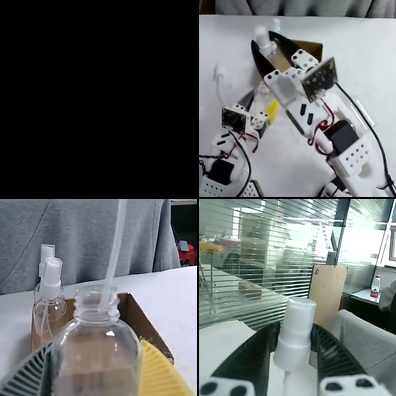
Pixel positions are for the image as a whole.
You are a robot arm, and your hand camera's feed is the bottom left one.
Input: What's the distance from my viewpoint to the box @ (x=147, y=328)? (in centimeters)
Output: I'd estimate 32.4 centimeters.
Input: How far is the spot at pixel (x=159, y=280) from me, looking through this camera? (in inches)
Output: The camera is 22.0 inches from the spot at pixel (x=159, y=280).
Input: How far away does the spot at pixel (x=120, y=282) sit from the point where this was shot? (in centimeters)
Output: The depth is 54.4 centimeters.
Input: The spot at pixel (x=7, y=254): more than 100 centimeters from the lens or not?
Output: No
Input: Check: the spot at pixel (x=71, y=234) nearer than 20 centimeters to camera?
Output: No
